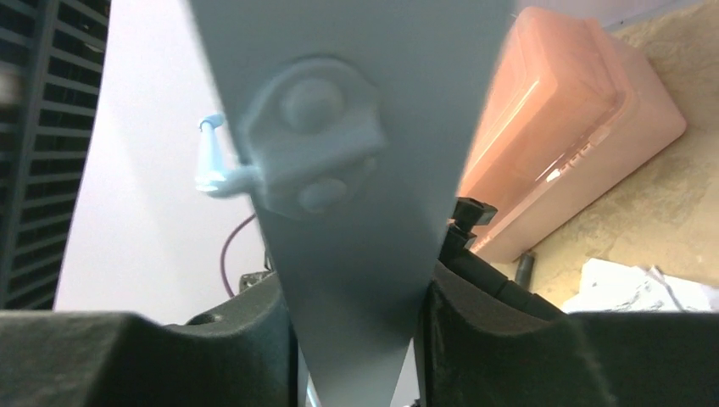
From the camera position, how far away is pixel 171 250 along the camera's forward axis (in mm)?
797

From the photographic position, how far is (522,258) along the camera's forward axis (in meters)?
0.700

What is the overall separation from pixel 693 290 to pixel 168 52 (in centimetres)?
90.5

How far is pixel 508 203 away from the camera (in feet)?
1.927

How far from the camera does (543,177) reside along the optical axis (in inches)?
20.82

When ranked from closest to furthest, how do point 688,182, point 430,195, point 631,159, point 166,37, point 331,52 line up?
1. point 331,52
2. point 430,195
3. point 688,182
4. point 631,159
5. point 166,37

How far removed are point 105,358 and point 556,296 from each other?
67.9 centimetres

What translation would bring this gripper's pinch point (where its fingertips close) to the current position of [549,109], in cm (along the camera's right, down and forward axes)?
(22.5, -13.7, 29.8)

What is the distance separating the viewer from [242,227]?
2.605ft

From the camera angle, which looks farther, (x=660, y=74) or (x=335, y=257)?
(x=660, y=74)

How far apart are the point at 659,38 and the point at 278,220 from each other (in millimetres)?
702

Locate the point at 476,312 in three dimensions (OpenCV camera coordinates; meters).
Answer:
(0.023, 0.022, 0.077)

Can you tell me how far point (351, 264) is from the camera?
0.076 metres

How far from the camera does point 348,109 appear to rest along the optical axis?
0.165 feet

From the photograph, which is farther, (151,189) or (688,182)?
(151,189)

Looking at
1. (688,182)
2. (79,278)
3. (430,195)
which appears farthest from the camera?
(79,278)

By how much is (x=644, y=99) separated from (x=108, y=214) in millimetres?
955

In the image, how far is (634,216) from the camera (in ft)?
1.636

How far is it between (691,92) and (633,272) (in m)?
0.242

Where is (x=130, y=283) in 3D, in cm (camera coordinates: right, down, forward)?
(-51.9, 16.3, 80.5)

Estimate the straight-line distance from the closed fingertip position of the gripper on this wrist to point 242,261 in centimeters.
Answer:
72.0

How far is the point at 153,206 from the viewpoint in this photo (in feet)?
2.545

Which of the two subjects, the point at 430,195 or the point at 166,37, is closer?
the point at 430,195

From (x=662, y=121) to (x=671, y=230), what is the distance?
0.133 metres

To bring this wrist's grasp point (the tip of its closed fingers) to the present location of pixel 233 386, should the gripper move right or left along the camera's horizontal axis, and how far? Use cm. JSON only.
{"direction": "left", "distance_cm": 1.9}

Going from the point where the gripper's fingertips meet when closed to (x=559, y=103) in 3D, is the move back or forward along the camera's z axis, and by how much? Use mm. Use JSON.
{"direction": "forward", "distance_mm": 286}

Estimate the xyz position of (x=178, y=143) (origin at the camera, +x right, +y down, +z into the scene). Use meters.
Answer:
(-0.387, -0.136, 0.754)
